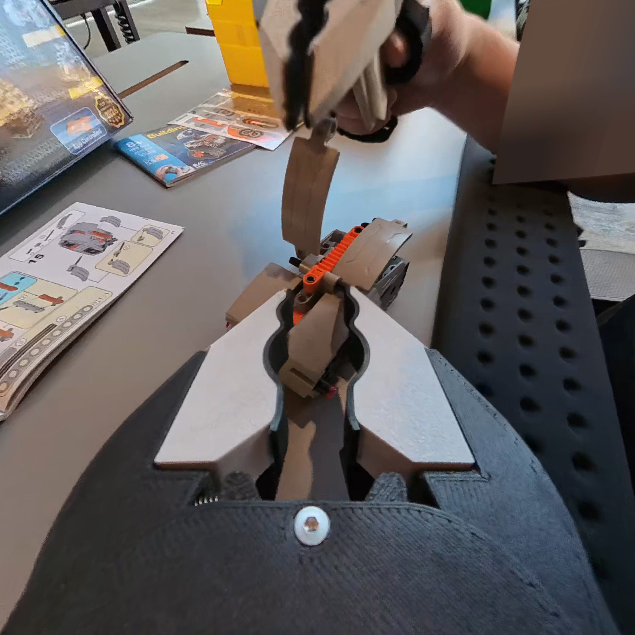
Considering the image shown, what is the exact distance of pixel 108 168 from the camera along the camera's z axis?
342 millimetres

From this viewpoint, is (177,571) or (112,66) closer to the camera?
(177,571)

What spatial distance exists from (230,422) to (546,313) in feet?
0.702

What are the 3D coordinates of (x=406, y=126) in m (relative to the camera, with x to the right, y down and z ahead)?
(0.121, -0.257, 0.399)

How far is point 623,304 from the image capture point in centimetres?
23.4

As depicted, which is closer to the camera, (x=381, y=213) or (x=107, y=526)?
(x=107, y=526)

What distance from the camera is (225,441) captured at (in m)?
0.068

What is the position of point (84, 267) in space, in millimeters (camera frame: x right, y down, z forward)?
(-193, -42, 250)

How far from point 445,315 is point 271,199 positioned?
208 millimetres

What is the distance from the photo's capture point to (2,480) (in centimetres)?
16.2

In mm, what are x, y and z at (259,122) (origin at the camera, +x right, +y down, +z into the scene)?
(-77, -262, 402)

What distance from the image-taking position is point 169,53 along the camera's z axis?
0.580 m

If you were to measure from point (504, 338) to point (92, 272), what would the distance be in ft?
1.022

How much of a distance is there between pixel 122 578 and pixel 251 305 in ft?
0.417

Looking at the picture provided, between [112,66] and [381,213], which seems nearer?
[381,213]

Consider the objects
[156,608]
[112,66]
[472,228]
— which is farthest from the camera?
[112,66]

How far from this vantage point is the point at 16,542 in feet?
0.480

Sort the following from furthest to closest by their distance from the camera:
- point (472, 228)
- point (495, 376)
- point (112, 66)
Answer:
1. point (112, 66)
2. point (472, 228)
3. point (495, 376)

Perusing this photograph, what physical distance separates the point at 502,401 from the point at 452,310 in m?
0.065

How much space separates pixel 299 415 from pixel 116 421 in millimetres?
109

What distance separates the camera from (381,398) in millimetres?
78

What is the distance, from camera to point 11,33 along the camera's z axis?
0.266 metres

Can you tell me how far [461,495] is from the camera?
5.7cm
